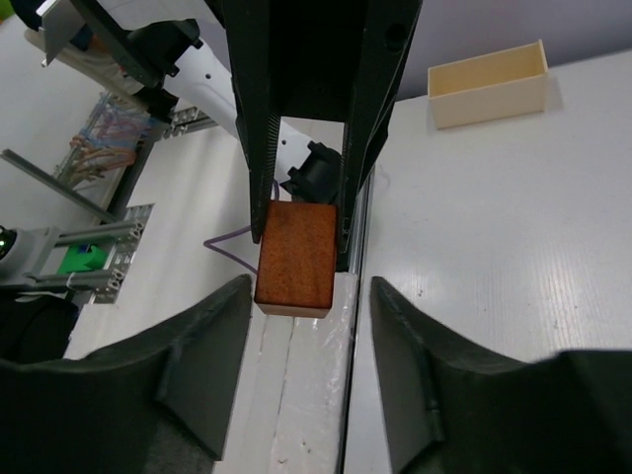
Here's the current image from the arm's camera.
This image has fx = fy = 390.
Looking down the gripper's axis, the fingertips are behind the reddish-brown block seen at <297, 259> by 0.7 cm.
